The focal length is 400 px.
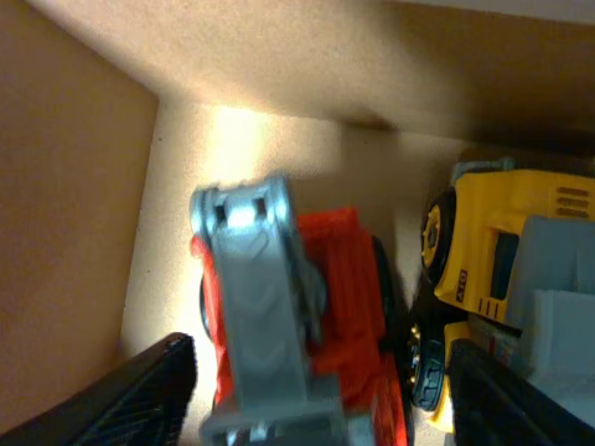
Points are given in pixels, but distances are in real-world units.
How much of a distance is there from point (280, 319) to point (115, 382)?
0.032 meters

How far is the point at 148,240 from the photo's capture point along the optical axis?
17.2cm

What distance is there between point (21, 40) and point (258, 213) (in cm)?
7.7

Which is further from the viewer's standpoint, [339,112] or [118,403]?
[339,112]

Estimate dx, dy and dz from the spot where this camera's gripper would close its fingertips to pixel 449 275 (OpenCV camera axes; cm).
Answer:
(3.6, -2.0, 1.2)

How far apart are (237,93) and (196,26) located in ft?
0.147

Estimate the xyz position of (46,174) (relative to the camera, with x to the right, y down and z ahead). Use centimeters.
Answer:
(-7.2, -1.4, 11.9)

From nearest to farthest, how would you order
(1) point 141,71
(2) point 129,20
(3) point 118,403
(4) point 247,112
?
(3) point 118,403, (2) point 129,20, (1) point 141,71, (4) point 247,112

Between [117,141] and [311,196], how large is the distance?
75 millimetres

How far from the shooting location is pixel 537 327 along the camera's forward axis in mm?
73

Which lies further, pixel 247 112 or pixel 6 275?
pixel 247 112

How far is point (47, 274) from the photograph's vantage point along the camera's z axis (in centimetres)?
12.7

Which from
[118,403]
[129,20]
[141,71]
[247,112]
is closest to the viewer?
[118,403]

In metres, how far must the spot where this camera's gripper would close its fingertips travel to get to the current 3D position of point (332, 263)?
0.029

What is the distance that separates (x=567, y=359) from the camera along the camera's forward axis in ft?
0.235

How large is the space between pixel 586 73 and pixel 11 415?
0.579ft

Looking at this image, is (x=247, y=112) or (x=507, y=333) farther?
(x=247, y=112)

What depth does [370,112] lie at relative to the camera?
14.1 cm

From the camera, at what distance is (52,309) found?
0.131 meters

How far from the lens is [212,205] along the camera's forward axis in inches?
3.35

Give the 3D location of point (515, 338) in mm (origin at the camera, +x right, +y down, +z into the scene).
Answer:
(46, 25, 83)

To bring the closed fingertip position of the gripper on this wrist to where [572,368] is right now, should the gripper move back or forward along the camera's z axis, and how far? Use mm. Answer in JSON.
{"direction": "back", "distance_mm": 23}

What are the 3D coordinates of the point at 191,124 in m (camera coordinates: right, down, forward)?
(-0.044, -0.041, 0.170)

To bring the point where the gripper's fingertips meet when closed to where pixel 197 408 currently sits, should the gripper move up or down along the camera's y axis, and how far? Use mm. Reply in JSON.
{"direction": "down", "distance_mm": 41}

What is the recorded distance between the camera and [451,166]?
0.506 feet

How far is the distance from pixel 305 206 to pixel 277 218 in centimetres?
8.0

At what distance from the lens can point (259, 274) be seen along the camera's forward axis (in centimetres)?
8.3
